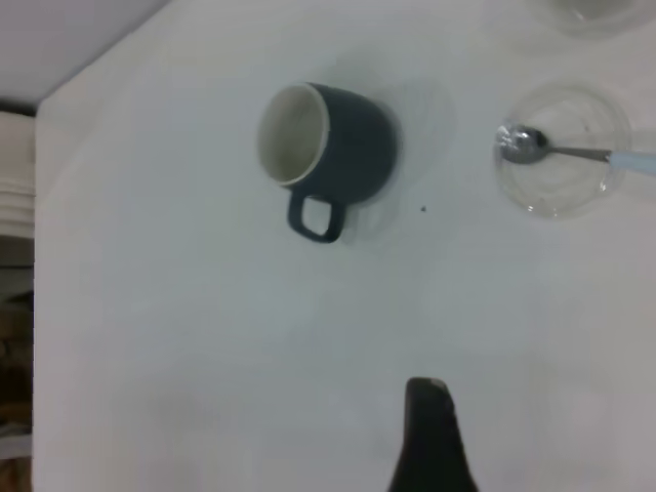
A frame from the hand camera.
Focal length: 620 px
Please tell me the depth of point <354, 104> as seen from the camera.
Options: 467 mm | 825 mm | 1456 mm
467 mm

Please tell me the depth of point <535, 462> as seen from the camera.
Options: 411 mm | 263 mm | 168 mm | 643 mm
411 mm

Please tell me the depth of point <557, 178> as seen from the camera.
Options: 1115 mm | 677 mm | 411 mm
411 mm

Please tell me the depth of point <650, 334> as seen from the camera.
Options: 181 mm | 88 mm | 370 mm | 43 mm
370 mm

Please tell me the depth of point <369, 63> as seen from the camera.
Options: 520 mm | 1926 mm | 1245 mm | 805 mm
520 mm

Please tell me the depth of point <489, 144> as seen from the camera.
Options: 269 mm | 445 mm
445 mm

